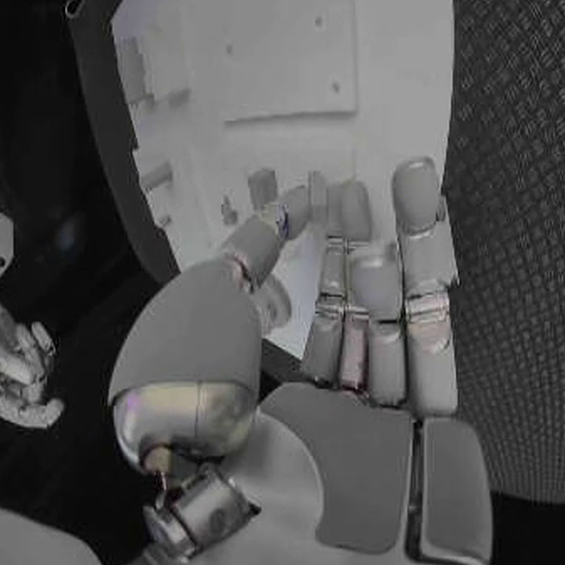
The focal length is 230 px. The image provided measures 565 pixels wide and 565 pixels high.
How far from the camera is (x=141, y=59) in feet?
0.540

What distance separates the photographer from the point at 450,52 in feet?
0.212

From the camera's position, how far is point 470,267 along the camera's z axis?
0.366 feet

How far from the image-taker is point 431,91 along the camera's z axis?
0.080m

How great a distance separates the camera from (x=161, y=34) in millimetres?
139

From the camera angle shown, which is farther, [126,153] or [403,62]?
[126,153]

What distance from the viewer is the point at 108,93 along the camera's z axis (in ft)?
0.926

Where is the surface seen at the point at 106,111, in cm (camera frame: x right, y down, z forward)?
(-36.5, -26.8, 32.1)

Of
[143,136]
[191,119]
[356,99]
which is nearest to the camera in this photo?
[356,99]

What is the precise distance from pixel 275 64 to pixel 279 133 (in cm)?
3.8

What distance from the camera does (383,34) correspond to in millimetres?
77

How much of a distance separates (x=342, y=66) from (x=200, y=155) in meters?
0.159

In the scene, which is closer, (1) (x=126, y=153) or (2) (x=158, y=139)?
(2) (x=158, y=139)

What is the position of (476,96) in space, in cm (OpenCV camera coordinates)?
(9.6, -7.1, 6.8)

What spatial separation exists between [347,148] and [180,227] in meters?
0.251

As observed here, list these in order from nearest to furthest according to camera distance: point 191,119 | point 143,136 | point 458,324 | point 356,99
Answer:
point 356,99 < point 458,324 < point 191,119 < point 143,136

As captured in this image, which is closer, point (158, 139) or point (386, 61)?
point (386, 61)

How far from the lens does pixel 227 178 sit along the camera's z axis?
191 mm

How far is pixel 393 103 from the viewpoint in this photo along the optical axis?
94 mm

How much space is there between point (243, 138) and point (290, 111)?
5.2cm

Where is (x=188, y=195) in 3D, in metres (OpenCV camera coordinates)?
(-0.108, -0.078, 0.237)

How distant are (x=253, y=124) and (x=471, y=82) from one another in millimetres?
142

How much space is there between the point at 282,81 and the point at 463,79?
0.103 metres
